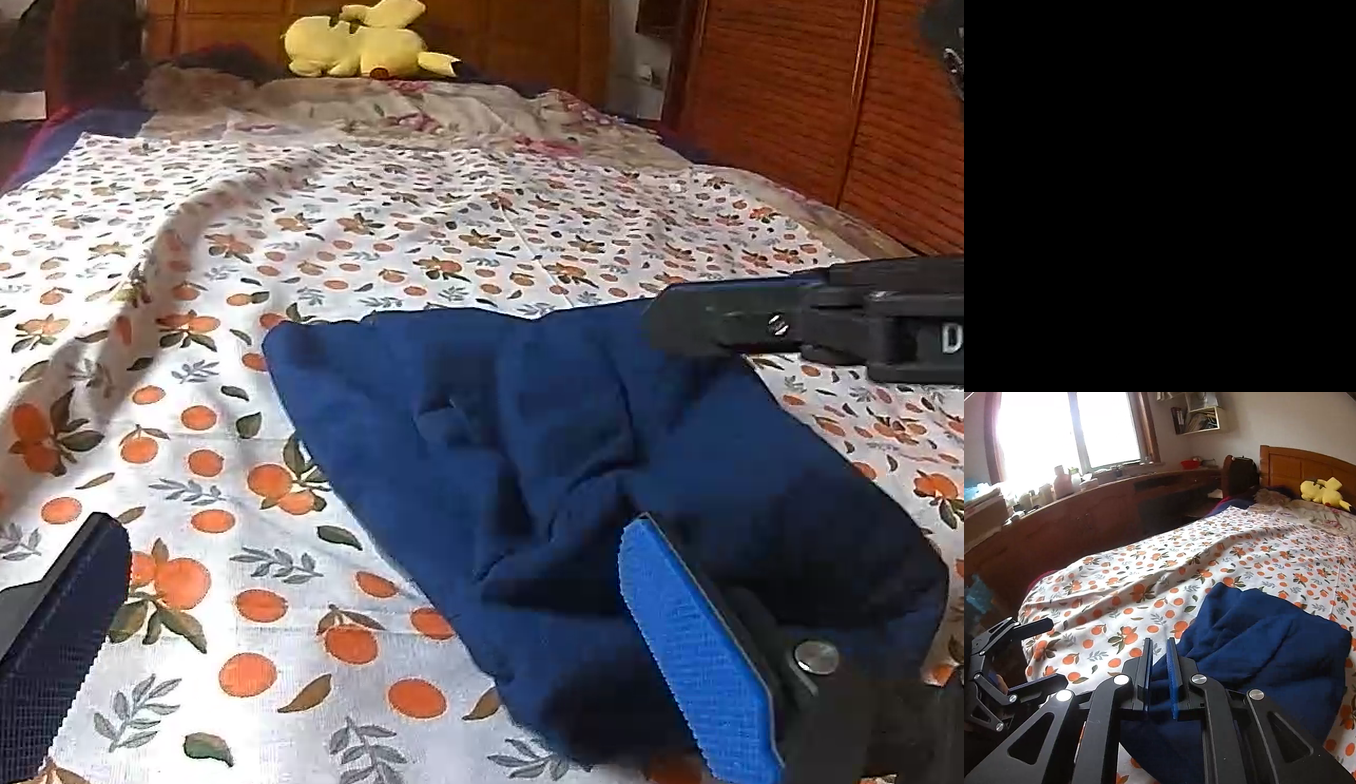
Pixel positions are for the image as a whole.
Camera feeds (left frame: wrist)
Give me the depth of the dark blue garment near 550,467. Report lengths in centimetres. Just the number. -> 27
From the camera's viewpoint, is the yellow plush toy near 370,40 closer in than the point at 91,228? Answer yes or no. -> No
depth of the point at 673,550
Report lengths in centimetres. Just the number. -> 10
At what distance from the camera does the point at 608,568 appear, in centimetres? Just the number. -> 20
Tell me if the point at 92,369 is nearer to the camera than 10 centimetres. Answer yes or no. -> No
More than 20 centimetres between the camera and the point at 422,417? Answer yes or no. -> Yes
